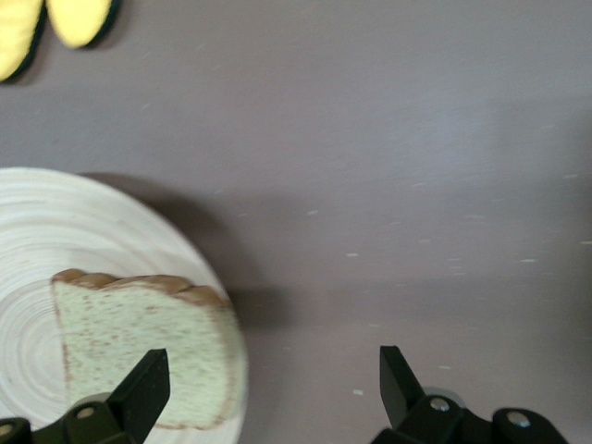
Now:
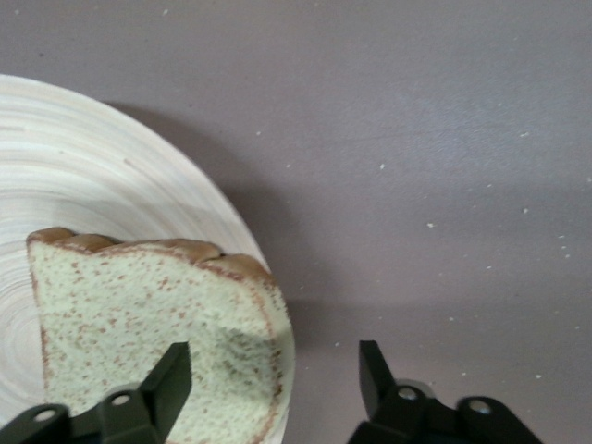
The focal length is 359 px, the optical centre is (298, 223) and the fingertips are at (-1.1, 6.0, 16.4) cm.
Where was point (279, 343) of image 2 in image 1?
[232, 349]
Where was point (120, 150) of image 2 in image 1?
[115, 213]
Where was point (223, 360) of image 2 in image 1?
[193, 362]
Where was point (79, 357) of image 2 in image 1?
[91, 364]
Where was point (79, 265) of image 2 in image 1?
[89, 298]
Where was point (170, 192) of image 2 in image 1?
[153, 242]
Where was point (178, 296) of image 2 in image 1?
[160, 317]
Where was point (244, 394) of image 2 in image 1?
[210, 386]
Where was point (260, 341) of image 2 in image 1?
[219, 347]
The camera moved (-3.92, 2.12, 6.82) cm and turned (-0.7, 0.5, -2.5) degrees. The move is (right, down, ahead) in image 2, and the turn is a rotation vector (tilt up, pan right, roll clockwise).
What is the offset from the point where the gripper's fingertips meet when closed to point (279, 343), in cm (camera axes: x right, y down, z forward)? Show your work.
Same point in image 1: (232, 349)
Lens distortion: small
Without the rotation = (232, 349) rotated by (0.7, -0.5, 2.5) degrees = (224, 341)
Parallax in x = 224 - 279 = -55 px
Pixels from centre = 224 - 298 = -74 px
Depth = (focal length * move right - pixels from centre * move ahead) / parallax = (359 * (-3.92) - (-74) * 6.82) / (-55) = (-1407.28 - (-504.68)) / (-55) = -902.6 / (-55) = 16.4 cm
Right of the camera = (x - centre x) * depth / focal length = (279 - 298) * 16.4 / 359 = -0.9 cm
Down from the camera = (y - centre y) * depth / focal length = (343 - 223) * 16.4 / 359 = 5.5 cm
Offset = (right, down, depth) - fingertips = (-0.9, 5.5, 16.4) - (-1.1, 6.0, 16.4) = (0.2, -0.5, 0.0) cm
Between the fingers? yes
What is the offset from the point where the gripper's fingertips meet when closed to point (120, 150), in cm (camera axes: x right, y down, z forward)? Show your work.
Same point in image 1: (115, 213)
Lens distortion: small
Without the rotation = (115, 213) rotated by (0.7, -0.5, 2.5) degrees = (112, 200)
Parallax in y = 200 - 150 = 50 px
Pixels from centre = 200 - 223 = -23 px
Depth = (focal length * move down - pixels from centre * move ahead) / parallax = (359 * 2.12 - (-23) * 6.82) / 50 = (761.08 - (-156.86)) / 50 = 917.94 / 50 = 18.4 cm
Right of the camera = (x - centre x) * depth / focal length = (120 - 298) * 18.4 / 359 = -9.1 cm
Down from the camera = (y - centre y) * depth / focal length = (150 - 223) * 18.4 / 359 = -3.7 cm
Offset = (right, down, depth) - fingertips = (-9.1, -3.7, 18.4) - (-1.1, 6.0, 16.4) = (-8.0, -9.7, 2.0) cm
Between the fingers? no
